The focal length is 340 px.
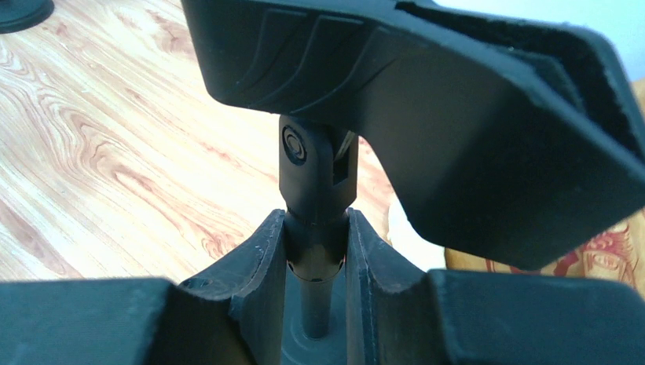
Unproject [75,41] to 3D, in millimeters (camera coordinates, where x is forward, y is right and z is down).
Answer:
(448, -339, -194)

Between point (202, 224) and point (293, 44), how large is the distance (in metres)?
0.276

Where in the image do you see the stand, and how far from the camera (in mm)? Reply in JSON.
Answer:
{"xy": [316, 162], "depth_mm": 99}

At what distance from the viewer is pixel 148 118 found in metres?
0.384

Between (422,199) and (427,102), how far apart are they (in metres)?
0.024

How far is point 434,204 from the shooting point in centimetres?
7.7

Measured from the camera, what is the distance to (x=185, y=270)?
11.48 inches

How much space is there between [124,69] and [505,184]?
0.487m

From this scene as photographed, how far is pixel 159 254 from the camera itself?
0.974 feet

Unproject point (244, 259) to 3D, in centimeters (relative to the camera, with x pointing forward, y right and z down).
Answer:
(8.9, -2.1, 2.0)

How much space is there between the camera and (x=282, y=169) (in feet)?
0.361

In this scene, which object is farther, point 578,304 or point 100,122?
point 100,122

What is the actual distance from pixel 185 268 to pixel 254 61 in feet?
0.853

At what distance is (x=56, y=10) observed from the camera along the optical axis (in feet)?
1.579

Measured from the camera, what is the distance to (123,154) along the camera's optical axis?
35.3 cm

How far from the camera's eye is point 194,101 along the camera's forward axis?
0.405 m

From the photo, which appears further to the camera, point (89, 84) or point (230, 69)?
point (89, 84)

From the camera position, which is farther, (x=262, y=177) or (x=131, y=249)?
(x=262, y=177)
